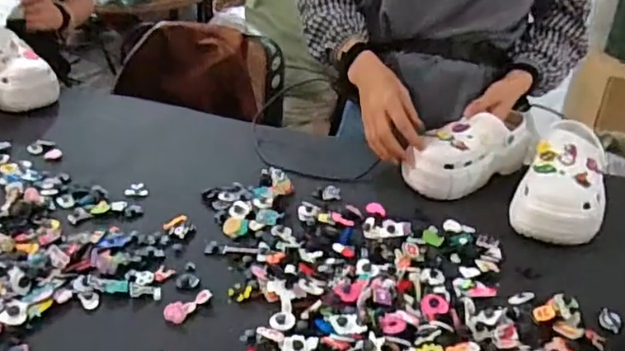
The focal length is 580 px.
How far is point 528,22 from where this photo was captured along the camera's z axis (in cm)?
100.4

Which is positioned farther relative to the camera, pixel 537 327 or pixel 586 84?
pixel 586 84

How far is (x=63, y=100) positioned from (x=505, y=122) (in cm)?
76.9

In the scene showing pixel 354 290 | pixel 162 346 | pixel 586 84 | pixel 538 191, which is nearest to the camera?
pixel 162 346

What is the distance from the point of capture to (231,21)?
2.694m

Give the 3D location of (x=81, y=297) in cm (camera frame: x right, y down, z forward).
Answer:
(-24.4, 12.8, 61.3)

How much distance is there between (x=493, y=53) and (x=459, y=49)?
58mm

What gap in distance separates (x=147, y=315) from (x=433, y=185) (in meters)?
0.442

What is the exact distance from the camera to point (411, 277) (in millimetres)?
667

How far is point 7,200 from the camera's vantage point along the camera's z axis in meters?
0.753

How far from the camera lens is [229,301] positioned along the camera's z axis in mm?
630

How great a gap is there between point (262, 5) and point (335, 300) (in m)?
1.957

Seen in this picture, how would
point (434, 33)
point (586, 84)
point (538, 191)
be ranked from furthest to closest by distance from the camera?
point (586, 84), point (434, 33), point (538, 191)

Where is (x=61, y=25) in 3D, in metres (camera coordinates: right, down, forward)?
(-0.574, -0.342, 1.327)

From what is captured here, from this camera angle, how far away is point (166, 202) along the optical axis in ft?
2.612

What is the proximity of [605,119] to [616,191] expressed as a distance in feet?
4.857

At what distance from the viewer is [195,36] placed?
154.1cm

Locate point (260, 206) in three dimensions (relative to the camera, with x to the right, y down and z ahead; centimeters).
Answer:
(-7.1, 4.2, 78.7)

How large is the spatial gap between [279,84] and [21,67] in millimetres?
711

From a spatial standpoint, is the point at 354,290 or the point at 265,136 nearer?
the point at 354,290

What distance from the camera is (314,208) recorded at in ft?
2.596

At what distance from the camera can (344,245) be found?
726mm

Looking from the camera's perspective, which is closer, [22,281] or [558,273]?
[22,281]
